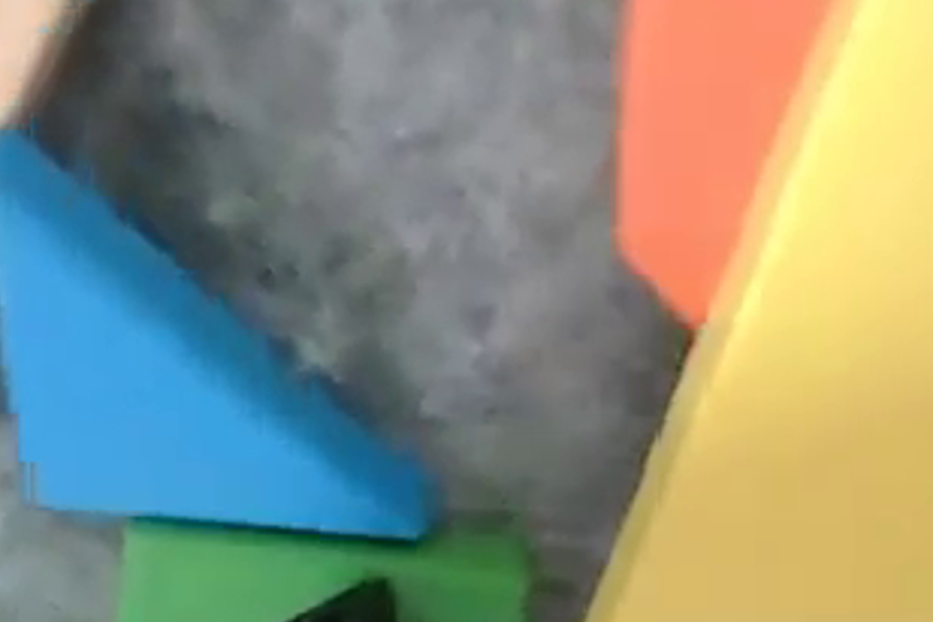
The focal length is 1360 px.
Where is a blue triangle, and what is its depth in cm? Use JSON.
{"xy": [158, 412], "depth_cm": 11.0}
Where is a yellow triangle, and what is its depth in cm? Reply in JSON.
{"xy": [904, 563], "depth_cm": 11.0}
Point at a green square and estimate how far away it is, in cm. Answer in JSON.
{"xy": [206, 587], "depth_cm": 11.5}
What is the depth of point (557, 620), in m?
0.131
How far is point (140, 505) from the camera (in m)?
0.114
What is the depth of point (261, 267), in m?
0.117
